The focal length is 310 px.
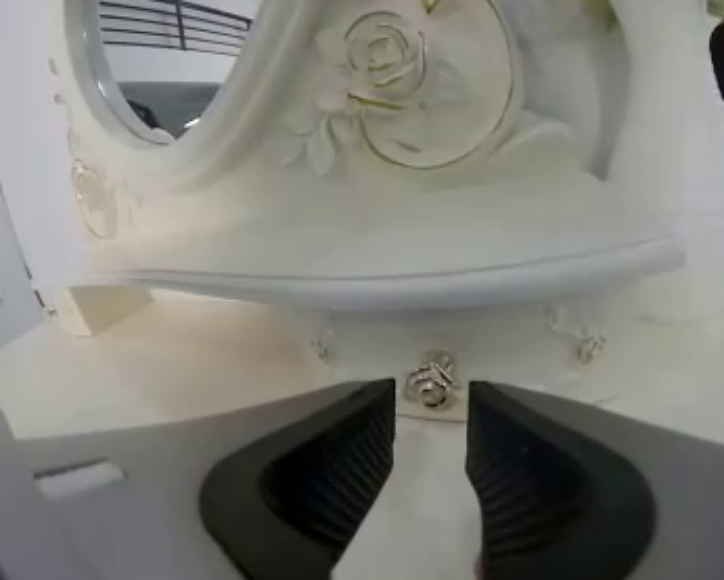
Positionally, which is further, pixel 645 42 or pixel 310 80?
pixel 310 80

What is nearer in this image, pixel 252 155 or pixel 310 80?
pixel 310 80

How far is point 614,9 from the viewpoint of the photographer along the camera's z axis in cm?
10.4

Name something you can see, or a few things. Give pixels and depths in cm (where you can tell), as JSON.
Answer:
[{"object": "low shelf", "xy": [396, 271], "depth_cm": 13.3}, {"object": "small metal drawer knob", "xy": [432, 380]}]

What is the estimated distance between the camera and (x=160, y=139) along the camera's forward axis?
0.356m

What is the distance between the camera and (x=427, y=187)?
212mm

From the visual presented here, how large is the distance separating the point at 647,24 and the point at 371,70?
179 mm

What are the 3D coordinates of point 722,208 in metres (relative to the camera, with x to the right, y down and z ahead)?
(0.206, -0.038, 0.106)

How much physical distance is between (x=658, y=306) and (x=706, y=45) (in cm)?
16.4

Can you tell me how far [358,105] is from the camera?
204 mm

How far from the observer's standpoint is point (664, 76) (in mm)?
98

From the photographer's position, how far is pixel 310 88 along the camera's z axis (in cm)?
21.3

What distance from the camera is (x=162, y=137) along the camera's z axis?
355mm

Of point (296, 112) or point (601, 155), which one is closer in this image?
point (601, 155)

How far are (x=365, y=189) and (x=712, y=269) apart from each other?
0.819ft

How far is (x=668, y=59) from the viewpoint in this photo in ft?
0.299

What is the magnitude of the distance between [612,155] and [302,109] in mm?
236

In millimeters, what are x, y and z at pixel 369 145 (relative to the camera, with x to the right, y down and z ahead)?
(3, -104, 216)
